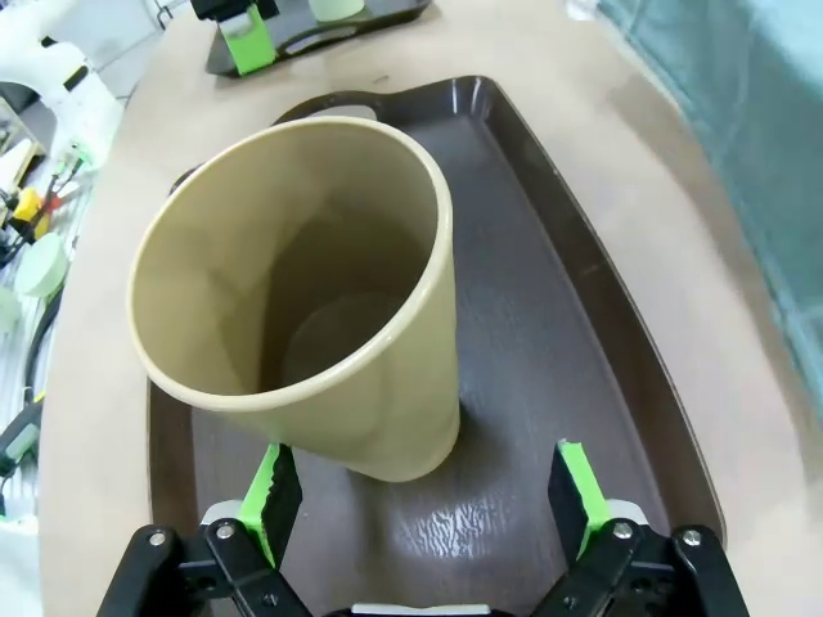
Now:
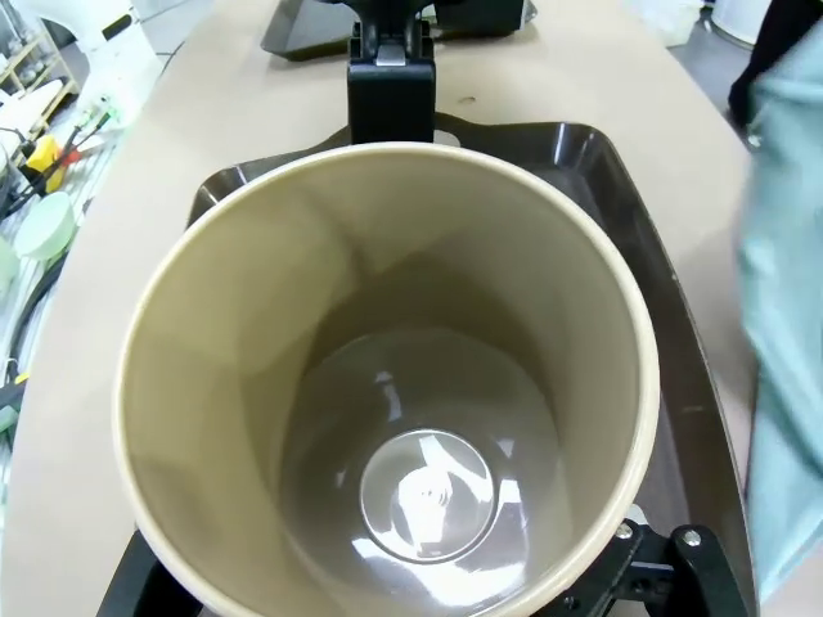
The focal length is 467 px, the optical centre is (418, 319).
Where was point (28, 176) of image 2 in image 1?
[17, 227]
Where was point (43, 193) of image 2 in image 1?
[32, 240]
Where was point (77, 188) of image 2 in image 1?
[64, 229]
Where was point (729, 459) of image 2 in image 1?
[627, 303]
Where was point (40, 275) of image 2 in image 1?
[43, 310]
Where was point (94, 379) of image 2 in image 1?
[104, 359]
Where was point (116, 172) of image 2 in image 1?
[99, 198]
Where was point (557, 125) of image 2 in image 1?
[450, 80]
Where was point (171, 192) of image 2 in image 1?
[148, 202]
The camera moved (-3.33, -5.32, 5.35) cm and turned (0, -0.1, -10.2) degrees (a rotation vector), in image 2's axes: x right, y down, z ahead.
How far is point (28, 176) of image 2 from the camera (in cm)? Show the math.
In image 1: (17, 227)
Lens distortion: too large to triangulate
Estimated depth: about 57.3 cm
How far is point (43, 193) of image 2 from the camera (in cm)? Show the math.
In image 1: (32, 240)
Lens distortion: too large to triangulate
Estimated depth: about 61.4 cm
